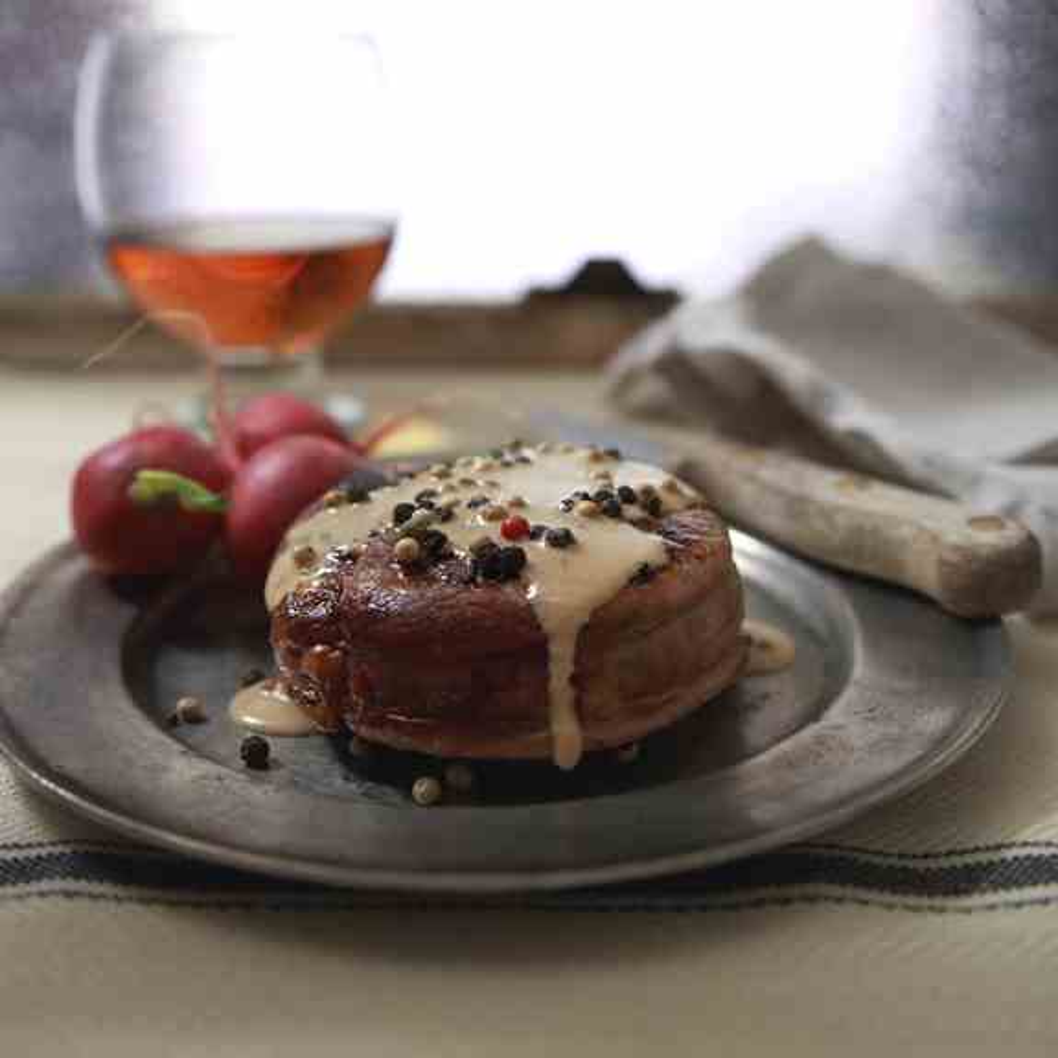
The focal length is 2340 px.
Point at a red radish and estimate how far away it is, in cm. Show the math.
Pixel: (135, 521)
Edge pixels: (91, 558), (203, 442)
Size in pixels = √((203 − 91)² + (558 − 442)²) = 161 px
True size ≈ 3.5 cm
Distance from the camera = focal length × true size ÷ size in pixels = 2340 × 3.5 ÷ 161 = 50.9 cm
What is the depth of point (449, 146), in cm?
74.6
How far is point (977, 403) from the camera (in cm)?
61.3
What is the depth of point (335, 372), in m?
0.72
